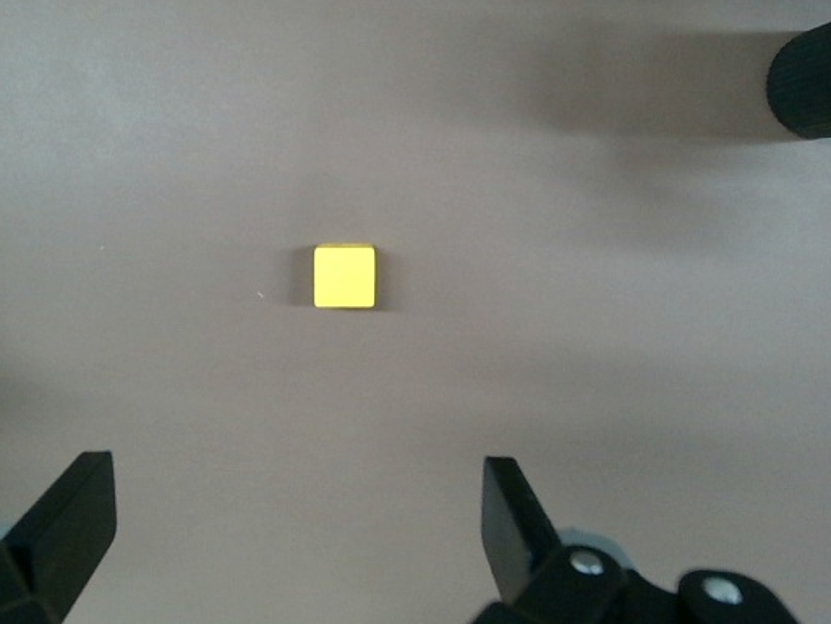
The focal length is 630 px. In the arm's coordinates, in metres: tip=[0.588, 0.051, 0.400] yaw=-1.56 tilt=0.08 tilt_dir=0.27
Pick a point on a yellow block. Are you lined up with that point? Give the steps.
Yellow block: at (344, 266)
Going straight down, the gripper lands at: (337, 299)
Offset right in the picture: about 0.005 m
Offset up in the picture: about 0.028 m
Picture right, in the arm's axes = (cos(yaw), sin(yaw)) = (cos(-1.56), sin(-1.56)) = (0.011, -1.000)
Picture up, in the arm's axes = (-sin(yaw), cos(yaw)) = (1.000, 0.011)
Move = offset right * picture right + offset up * picture up = 0.005 * (0.011, -1.000) + 0.028 * (1.000, 0.011) = (0.028, -0.005) m
New position = tip + move = (0.588, 0.051) + (0.028, -0.005) = (0.616, 0.046) m
Length of the move = sqrt(0.028^2 + (-0.005)^2) = 0.028 m
Lined up (within 0.02 m)? 0.028 >= 0.02, so no
